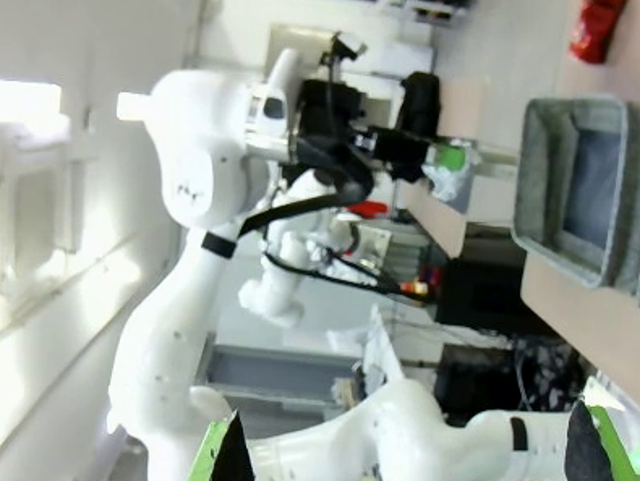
Estimate depth: the spot at pixel (482, 280). Report lengths in cm. Format: JSON Answer: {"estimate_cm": 194}
How much distance separates the camera from the spot at pixel (192, 36)? Report lengths in cm. Format: JSON Answer: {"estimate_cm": 507}
Looking at this photo, what's the depth of the spot at pixel (12, 368)? Report lengths in cm. Format: JSON Answer: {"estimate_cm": 255}
Say the depth of the spot at pixel (4, 174). Report lengths in cm. Format: JSON Answer: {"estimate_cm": 240}
